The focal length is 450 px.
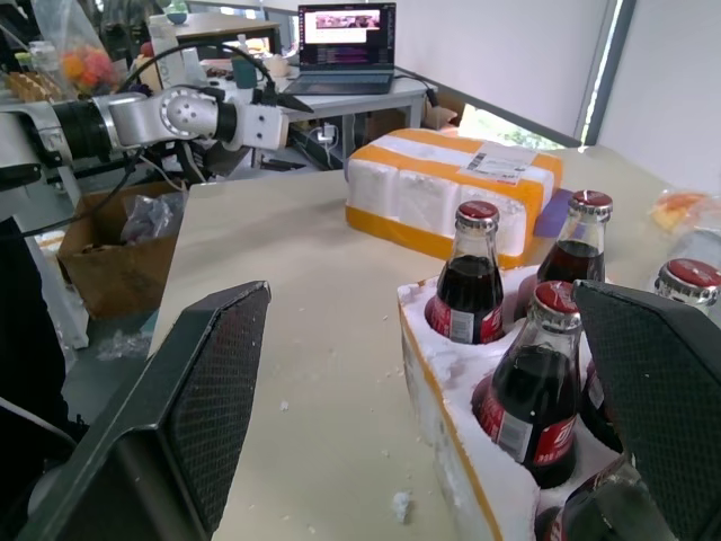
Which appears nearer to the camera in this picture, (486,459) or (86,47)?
(486,459)

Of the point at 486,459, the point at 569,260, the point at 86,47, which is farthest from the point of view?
the point at 86,47

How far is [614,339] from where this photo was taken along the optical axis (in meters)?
0.085

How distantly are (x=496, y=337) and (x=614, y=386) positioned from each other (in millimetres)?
254

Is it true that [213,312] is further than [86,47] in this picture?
No

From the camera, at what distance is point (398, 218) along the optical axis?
58.5 centimetres

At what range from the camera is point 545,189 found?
539 millimetres

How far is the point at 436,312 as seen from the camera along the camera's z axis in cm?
32.7

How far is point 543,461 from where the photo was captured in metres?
0.254

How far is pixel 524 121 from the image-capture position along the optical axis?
1.167 meters

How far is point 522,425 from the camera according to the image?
0.804 ft

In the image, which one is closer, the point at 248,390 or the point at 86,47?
the point at 248,390

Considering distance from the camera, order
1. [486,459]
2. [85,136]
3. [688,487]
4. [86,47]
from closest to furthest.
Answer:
[688,487]
[486,459]
[85,136]
[86,47]

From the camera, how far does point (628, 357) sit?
0.080 meters

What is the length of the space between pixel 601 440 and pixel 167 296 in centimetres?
46.4

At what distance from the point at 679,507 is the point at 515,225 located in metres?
0.464

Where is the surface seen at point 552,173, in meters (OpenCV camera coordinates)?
(0.246, -0.122, 0.555)

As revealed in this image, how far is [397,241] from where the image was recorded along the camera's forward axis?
60.3 cm

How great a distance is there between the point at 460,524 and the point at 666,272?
192 mm

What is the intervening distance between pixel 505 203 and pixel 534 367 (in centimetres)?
30.3

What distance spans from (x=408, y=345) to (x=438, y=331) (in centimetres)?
3.0

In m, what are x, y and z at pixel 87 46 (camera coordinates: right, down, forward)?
(-0.782, -0.651, 1.275)

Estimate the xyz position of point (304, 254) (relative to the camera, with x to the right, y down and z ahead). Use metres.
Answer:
(-0.068, -0.022, 0.593)
